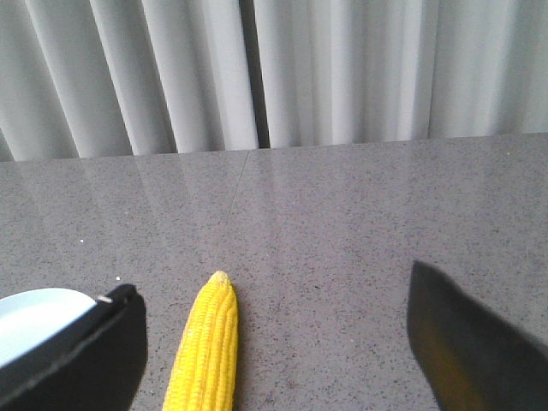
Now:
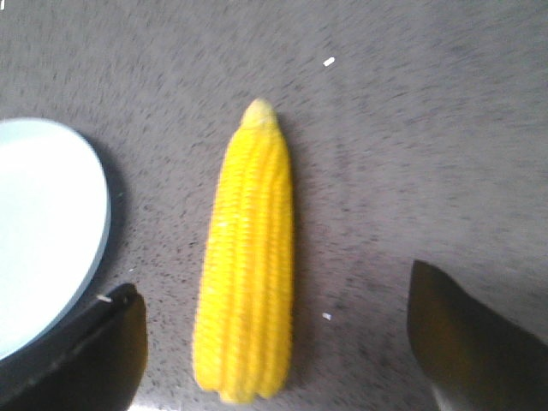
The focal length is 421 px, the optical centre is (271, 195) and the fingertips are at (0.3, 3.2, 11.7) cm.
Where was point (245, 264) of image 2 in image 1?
[205, 352]
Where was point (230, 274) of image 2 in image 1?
[194, 359]
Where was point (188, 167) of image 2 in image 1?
[165, 319]
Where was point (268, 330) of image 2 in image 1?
[217, 394]
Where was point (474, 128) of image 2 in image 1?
[356, 289]
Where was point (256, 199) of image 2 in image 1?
[214, 318]
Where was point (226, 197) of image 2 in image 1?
[194, 318]
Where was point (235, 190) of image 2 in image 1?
[201, 313]
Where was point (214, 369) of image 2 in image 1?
out of view
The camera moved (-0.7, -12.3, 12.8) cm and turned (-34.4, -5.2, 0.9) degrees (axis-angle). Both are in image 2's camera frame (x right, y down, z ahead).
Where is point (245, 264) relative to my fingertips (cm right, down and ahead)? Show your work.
Match in image 1: (205, 352)
Lens distortion: small
Without the rotation = (205, 352) rotated by (34.4, 5.2, -0.9) degrees = (247, 91)
Disparity in y = 91 - 264 = -173 px
Pixels from centre = 91 - 195 = -104 px
Depth = (focal length * move down - pixels from centre * move ahead) / disparity = (421 * (-12.3) - (-104) * 12.8) / (-173) = (-5178.3 - (-1331.2)) / (-173) = -3847.1 / (-173) = 22.2 cm
Right of the camera = (x - centre x) * depth / focal length = (245 - 271) * 22.2 / 421 = -1.4 cm
Down from the camera = (y - centre y) * depth / focal length = (264 - 195) * 22.2 / 421 = 3.6 cm
From the fingertips = (right, down, depth) - fingertips = (-1.4, 3.6, 22.2) - (0.3, 3.2, 11.7) = (-1.7, 0.4, 10.5) cm
Between the fingers? no
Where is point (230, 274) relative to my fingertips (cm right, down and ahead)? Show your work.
Match in image 1: (194, 359)
Lens distortion: small
Without the rotation = (194, 359) rotated by (34.4, 5.2, -0.9) degrees = (237, 97)
Disparity in y = 97 - 274 = -177 px
Pixels from centre = 97 - 195 = -98 px
Depth = (focal length * move down - pixels from centre * move ahead) / disparity = (421 * (-12.3) - (-98) * 12.8) / (-177) = (-5178.3 - (-1254.4)) / (-177) = -3923.9 / (-177) = 22.2 cm
Right of the camera = (x - centre x) * depth / focal length = (230 - 271) * 22.2 / 421 = -2.2 cm
Down from the camera = (y - centre y) * depth / focal length = (274 - 195) * 22.2 / 421 = 4.2 cm
From the fingertips = (right, down, depth) - fingertips = (-2.2, 4.2, 22.2) - (0.3, 3.2, 11.7) = (-2.5, 1.0, 10.5) cm
Between the fingers? no
